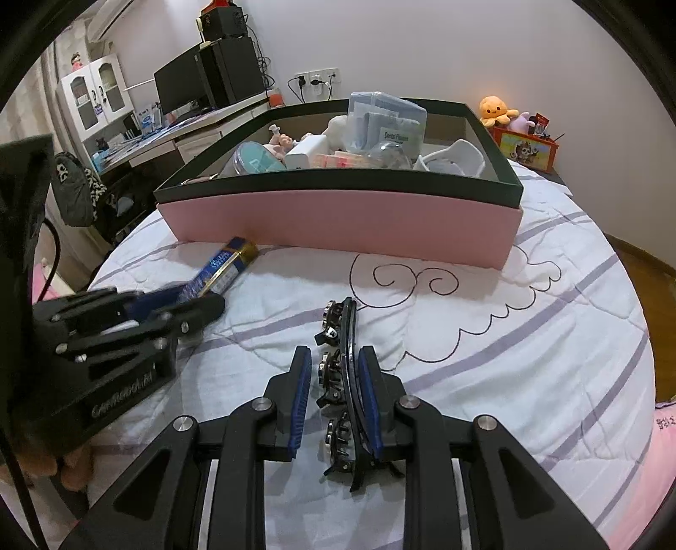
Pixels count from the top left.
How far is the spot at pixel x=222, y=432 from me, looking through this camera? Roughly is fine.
0.07 m
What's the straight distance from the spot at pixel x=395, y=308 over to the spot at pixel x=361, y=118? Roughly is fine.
0.15 m
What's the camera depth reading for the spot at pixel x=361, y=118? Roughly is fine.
0.18 m
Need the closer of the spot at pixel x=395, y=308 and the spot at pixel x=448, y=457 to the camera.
the spot at pixel x=448, y=457
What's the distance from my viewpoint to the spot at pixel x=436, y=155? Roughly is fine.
0.14 m
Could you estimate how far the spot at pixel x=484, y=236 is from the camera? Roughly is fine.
0.12 m
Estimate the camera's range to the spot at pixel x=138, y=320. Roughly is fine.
0.12 m
